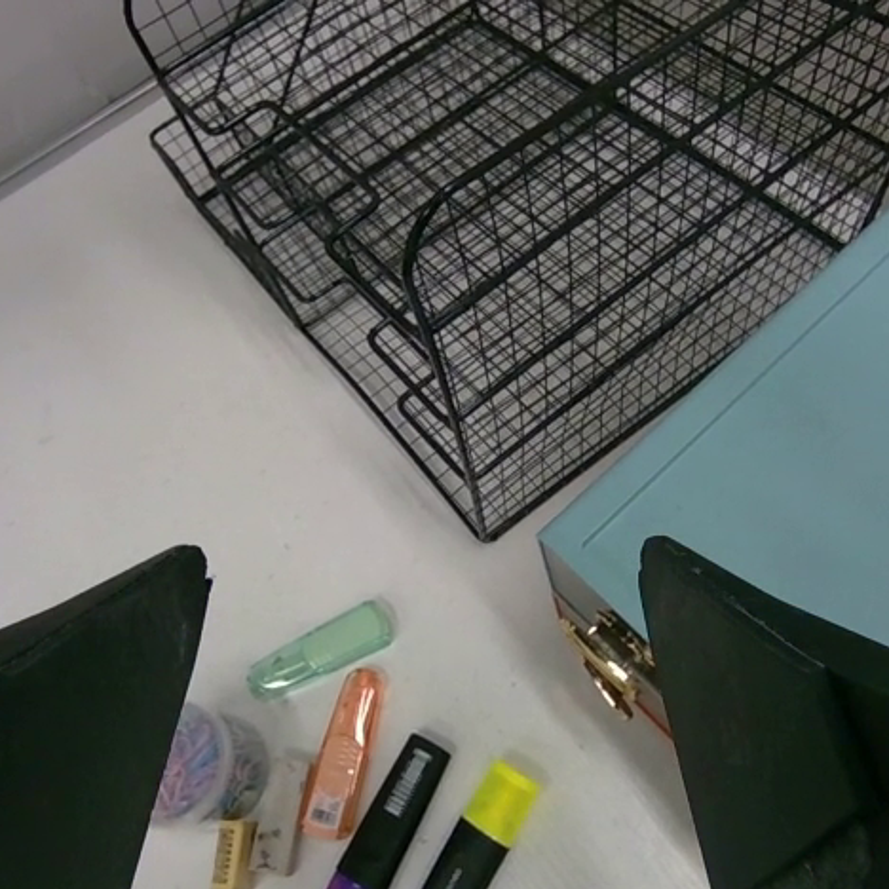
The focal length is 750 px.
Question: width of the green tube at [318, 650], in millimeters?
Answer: Probably around 26 mm.

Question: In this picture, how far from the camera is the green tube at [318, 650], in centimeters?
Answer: 41.2 cm from the camera.

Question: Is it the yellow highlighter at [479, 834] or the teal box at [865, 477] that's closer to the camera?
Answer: It's the teal box.

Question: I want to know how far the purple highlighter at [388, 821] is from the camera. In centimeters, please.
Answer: 36.4 cm from the camera.

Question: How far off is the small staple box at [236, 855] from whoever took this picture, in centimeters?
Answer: Roughly 36.3 cm.

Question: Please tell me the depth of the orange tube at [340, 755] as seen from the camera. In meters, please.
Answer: That's 0.384 m.

